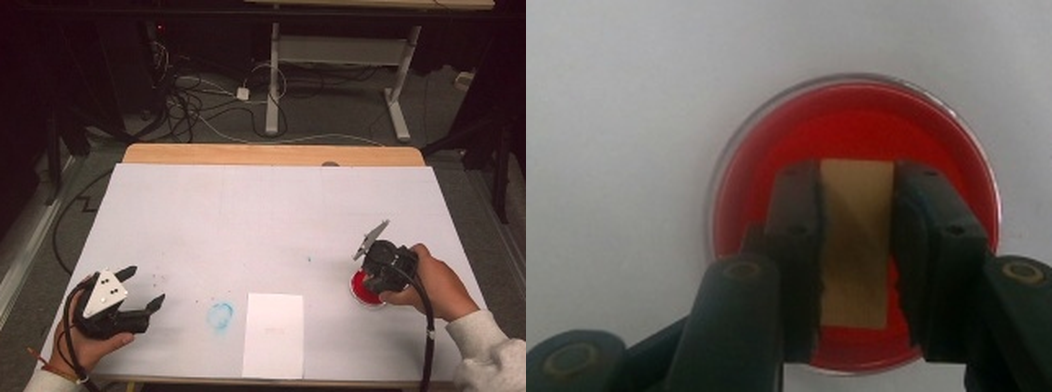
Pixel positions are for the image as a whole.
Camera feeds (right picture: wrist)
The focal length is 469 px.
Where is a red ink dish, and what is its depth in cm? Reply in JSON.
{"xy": [741, 159], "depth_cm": 11.8}
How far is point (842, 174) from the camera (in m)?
0.10
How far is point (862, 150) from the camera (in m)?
0.12
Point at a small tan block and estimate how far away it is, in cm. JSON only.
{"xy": [857, 245], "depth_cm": 9.7}
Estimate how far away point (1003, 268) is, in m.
0.07
